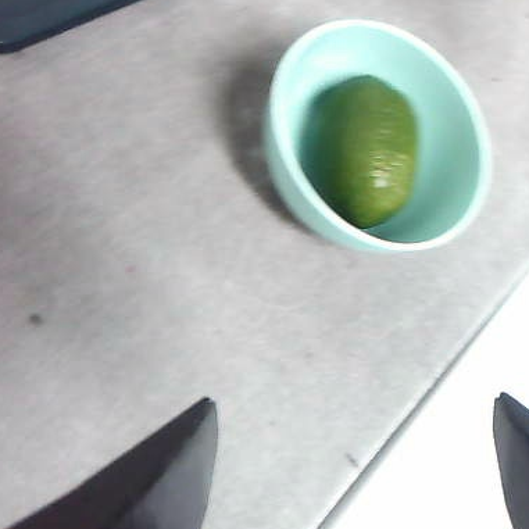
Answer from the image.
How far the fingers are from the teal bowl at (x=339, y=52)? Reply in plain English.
Right now, the teal bowl is 25.3 cm from the gripper tips.

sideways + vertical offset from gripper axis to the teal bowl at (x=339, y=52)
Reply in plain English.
To line the gripper up with the teal bowl at (x=339, y=52) in its own frame, it should move 1.1 cm left and 5.8 cm up.

